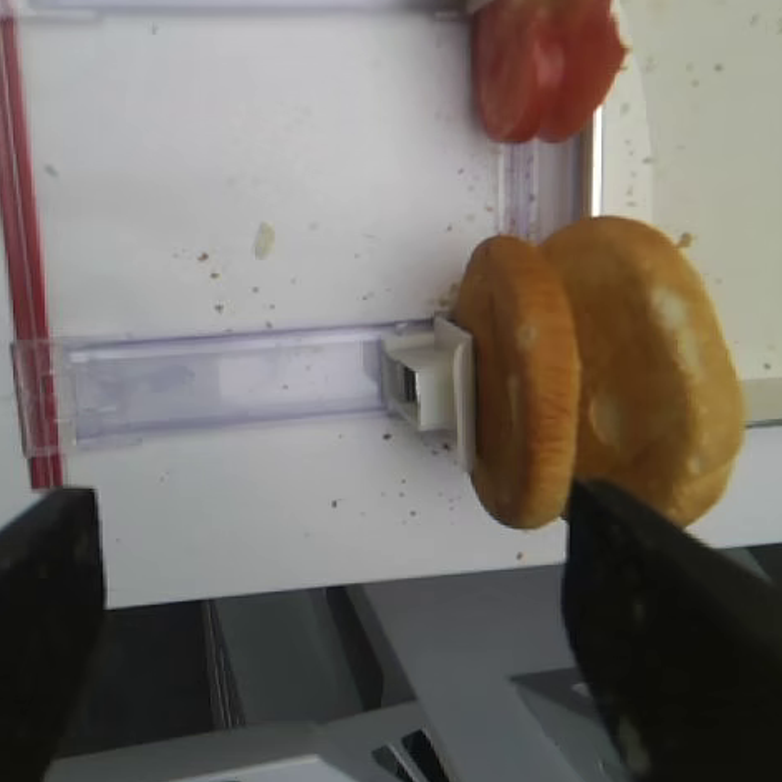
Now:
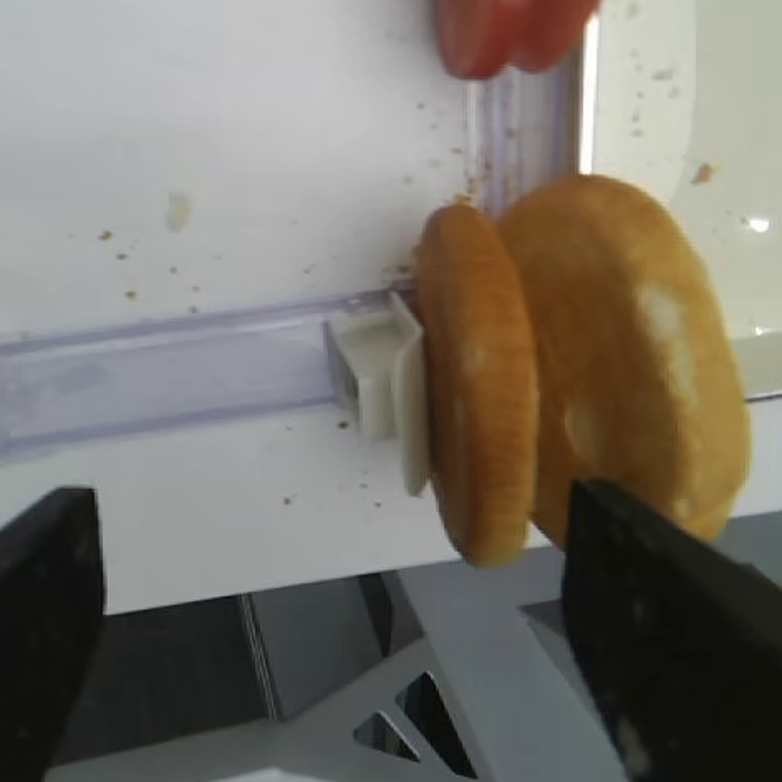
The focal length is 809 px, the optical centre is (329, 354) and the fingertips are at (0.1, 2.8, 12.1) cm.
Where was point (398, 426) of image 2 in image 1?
[452, 411]
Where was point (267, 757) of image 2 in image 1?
[308, 747]
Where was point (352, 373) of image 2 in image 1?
[409, 375]
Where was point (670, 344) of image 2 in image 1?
[679, 331]
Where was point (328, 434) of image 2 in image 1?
[374, 444]
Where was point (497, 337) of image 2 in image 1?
[547, 320]
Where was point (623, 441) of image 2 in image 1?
[641, 418]
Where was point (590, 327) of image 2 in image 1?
[610, 330]
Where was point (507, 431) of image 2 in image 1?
[557, 393]
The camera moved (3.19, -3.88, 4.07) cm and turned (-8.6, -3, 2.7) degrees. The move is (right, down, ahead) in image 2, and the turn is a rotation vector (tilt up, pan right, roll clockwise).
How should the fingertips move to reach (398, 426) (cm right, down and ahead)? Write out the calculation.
Match in image 1: (452, 411)
Lens distortion: small
Corrected for the turn = (452, 411) rotated by (8.6, 3, -2.7) degrees = (496, 282)
Disparity in y = 282 - 426 = -144 px
Pixels from centre = 282 - 354 = -72 px
Depth = (focal length * move down - pixels from centre * move ahead) / disparity = (809 * (-3.88) - (-72) * 4.07) / (-144) = (-3138.92 - (-293.04)) / (-144) = -2845.88 / (-144) = 19.8 cm
Right of the camera = (x - centre x) * depth / focal length = (398 - 329) * 19.8 / 809 = 1.7 cm
Down from the camera = (y - centre y) * depth / focal length = (426 - 354) * 19.8 / 809 = 1.8 cm
Offset = (right, down, depth) - fingertips = (1.7, 1.8, 19.8) - (0.1, 2.8, 12.1) = (1.6, -1.0, 7.7) cm
Would the fingertips close on that exact spot? no
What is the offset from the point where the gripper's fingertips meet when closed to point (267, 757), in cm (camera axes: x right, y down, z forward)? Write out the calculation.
Match in image 1: (308, 747)
Lens distortion: small
Corrected for the turn = (308, 747) rotated by (8.6, 3, -2.7) degrees = (365, 606)
Disparity in y = 606 - 757 = -151 px
Pixels from centre = 606 - 354 = 252 px
Depth = (focal length * move down - pixels from centre * move ahead) / disparity = (809 * (-3.88) - 252 * 4.07) / (-151) = (-3138.92 - 1025.64) / (-151) = -4164.56 / (-151) = 27.6 cm
Right of the camera = (x - centre x) * depth / focal length = (267 - 329) * 27.6 / 809 = -2.1 cm
Down from the camera = (y - centre y) * depth / focal length = (757 - 354) * 27.6 / 809 = 13.7 cm
Offset = (right, down, depth) - fingertips = (-2.1, 13.7, 27.6) - (0.1, 2.8, 12.1) = (-2.2, 10.9, 15.5) cm
Would the fingertips close on that exact spot? no
